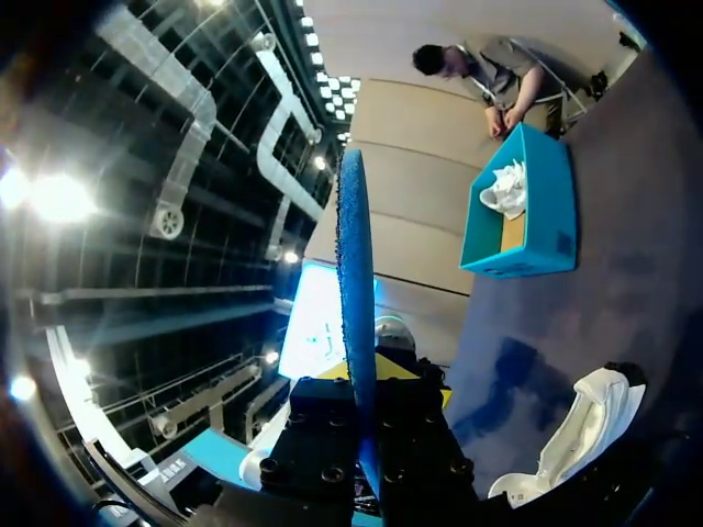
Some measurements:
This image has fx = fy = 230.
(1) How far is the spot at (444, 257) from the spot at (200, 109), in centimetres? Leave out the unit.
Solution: 463.6
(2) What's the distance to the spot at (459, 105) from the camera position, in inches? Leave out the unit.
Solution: 74.6
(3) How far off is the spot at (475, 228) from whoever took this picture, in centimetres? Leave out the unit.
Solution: 69.1
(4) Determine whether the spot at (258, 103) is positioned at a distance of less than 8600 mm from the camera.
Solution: yes
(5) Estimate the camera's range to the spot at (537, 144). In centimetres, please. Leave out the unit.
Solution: 33.7
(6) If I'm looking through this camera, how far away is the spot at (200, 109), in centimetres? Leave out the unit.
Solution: 254.2
